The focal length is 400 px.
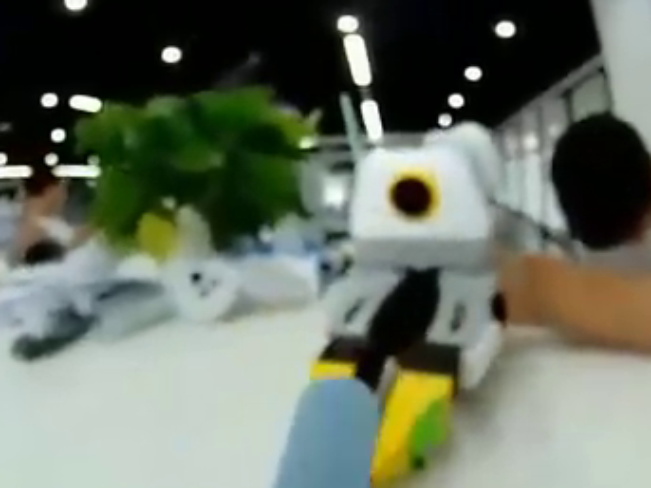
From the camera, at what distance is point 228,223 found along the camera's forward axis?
0.443 metres

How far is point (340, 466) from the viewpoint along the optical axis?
0.084m

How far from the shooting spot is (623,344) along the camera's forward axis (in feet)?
0.826

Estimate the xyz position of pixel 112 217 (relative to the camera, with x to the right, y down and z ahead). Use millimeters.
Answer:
(-251, -40, 438)

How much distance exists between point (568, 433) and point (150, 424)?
21.4cm

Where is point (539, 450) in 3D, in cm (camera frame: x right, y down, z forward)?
(9.8, 8.7, 14.5)

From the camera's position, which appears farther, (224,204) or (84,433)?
(224,204)

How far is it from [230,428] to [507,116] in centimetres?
633.9

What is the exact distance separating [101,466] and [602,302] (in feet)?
1.096

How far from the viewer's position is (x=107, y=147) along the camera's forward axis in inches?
15.64

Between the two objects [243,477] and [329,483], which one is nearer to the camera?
[329,483]

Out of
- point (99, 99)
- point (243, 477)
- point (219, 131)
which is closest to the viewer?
point (243, 477)

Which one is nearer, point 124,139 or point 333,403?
point 333,403

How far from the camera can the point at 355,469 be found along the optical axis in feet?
0.277

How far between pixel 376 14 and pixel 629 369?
4094mm

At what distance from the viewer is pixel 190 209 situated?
1.389 ft

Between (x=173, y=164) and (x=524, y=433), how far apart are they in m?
0.379

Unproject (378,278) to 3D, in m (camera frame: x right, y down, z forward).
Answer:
(0.030, 0.019, 0.224)

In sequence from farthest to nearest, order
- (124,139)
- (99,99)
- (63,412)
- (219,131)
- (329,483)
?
(99,99), (219,131), (124,139), (63,412), (329,483)

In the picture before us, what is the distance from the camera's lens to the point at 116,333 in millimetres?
344

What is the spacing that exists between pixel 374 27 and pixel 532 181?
3.076 meters

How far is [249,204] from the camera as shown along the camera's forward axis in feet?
1.435

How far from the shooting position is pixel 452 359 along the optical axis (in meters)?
0.154
